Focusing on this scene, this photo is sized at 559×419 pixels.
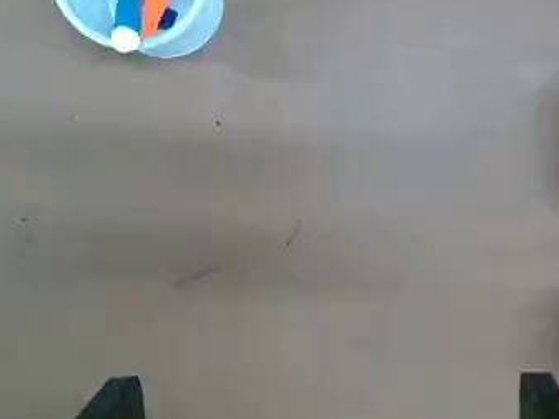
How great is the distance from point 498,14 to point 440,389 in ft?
0.954

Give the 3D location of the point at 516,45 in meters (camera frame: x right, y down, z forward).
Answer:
(0.177, -0.122, 0.456)

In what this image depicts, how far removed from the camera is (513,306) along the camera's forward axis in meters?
0.484

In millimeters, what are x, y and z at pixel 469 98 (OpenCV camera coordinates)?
(142, -83, 464)

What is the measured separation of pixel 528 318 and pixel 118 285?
31.0 centimetres

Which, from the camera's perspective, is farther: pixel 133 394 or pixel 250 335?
pixel 250 335

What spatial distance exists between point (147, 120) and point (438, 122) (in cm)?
21.4

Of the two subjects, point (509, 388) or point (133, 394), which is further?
point (509, 388)

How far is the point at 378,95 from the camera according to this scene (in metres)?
0.468

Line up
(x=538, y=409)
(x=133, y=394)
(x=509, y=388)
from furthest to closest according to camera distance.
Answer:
(x=509, y=388) → (x=133, y=394) → (x=538, y=409)

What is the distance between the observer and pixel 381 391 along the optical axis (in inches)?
19.73

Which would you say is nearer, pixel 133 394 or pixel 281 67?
pixel 133 394

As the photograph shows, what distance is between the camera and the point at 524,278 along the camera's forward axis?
1.576ft

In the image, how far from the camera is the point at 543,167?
0.467 meters

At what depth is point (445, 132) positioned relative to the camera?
1.538ft

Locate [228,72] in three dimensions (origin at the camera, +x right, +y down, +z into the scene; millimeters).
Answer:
(-36, -101, 474)

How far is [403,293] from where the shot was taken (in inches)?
19.24

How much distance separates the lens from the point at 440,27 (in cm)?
45.8

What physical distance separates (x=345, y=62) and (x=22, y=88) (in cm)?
23.3

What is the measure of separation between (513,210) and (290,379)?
0.213m

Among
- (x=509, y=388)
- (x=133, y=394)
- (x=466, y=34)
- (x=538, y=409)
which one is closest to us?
(x=538, y=409)

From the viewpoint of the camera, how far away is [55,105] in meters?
0.486

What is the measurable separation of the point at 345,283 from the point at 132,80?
0.216m
